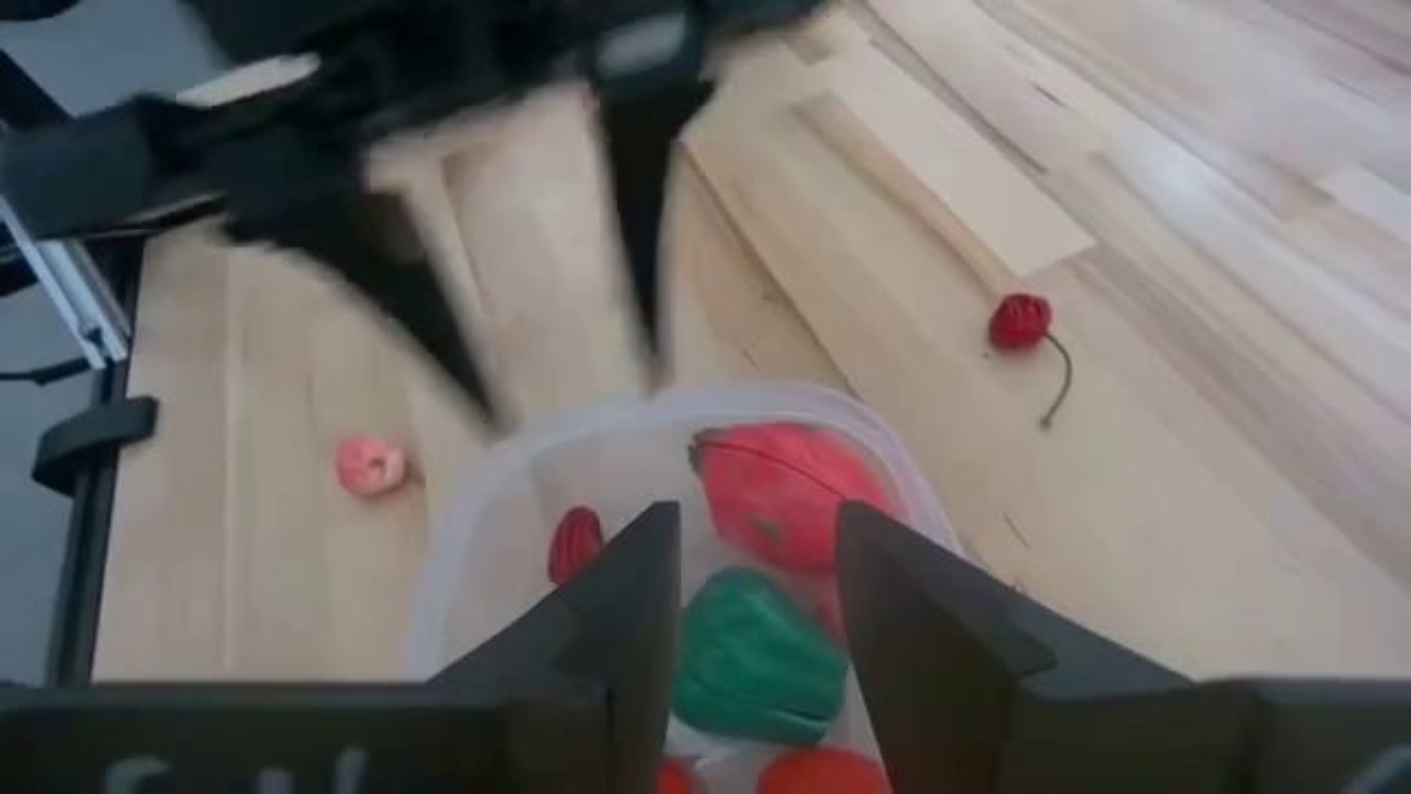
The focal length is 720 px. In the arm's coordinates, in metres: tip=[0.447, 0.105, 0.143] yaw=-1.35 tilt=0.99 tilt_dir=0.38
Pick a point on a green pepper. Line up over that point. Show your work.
Green pepper: pixel (761, 669)
Going straight down, the gripper lands at: (832, 698)
Gap right in the picture ≈ -0.018 m
Gap up in the picture ≈ 0.005 m
Picture right, in the arm's axes = (cos(yaw), sin(yaw)) = (cos(-1.35), sin(-1.35)) = (0.219, -0.976)
Picture up, in the arm's axes = (-sin(yaw), cos(yaw)) = (0.976, 0.219)
Move = gap right · picture right + gap up · picture up = -0.018 · (0.219, -0.976) + 0.005 · (0.976, 0.219) = (0.001, 0.019) m
Goal = tip + move = (0.447, 0.105) + (0.001, 0.019) = (0.448, 0.124) m
Distance to move = √(0.001² + 0.019²) = 0.019 m
Lined up to begin with (within 0.02 m)? 0.019 < 0.02, so yes
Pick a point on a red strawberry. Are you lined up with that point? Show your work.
Red strawberry: pixel (569, 543)
Going straight down, the gripper lands at: (832, 698)
Gap right in the picture ≈ -0.088 m
Gap up in the picture ≈ 0.059 m
Picture right, in the arm's axes = (cos(yaw), sin(yaw)) = (cos(-1.35), sin(-1.35)) = (0.219, -0.976)
Picture up, in the arm's axes = (-sin(yaw), cos(yaw)) = (0.976, 0.219)
Move = gap right · picture right + gap up · picture up = -0.088 · (0.219, -0.976) + 0.059 · (0.976, 0.219) = (0.038, 0.099) m
Goal = tip + move = (0.447, 0.105) + (0.038, 0.099) = (0.485, 0.204) m
Distance to move = √(0.038² + 0.099²) = 0.106 m
Lined up (within 0.02 m)? 0.106 ≥ 0.02, so no
